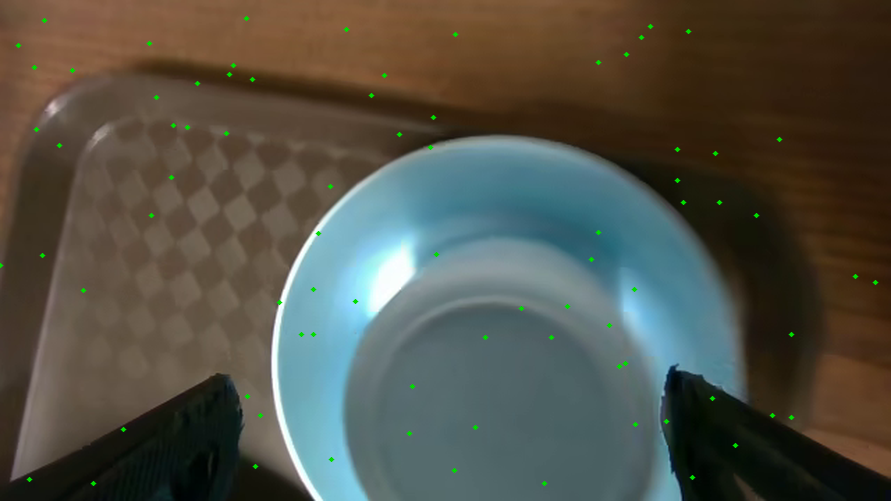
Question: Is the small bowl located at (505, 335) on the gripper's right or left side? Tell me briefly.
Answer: Right!

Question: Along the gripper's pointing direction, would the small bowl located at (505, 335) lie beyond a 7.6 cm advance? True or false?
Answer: False

